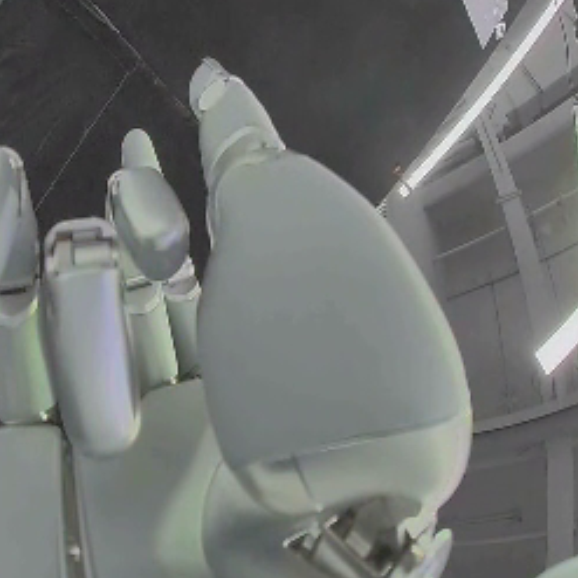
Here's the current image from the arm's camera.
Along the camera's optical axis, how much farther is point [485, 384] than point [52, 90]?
approx. 187 centimetres
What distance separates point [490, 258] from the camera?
approx. 245 centimetres
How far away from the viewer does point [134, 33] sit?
approx. 69 centimetres
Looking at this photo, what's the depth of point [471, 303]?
approx. 251 centimetres
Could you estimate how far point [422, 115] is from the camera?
approx. 105 centimetres
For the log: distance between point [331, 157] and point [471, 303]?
approx. 209 centimetres
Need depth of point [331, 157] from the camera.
approx. 104 centimetres
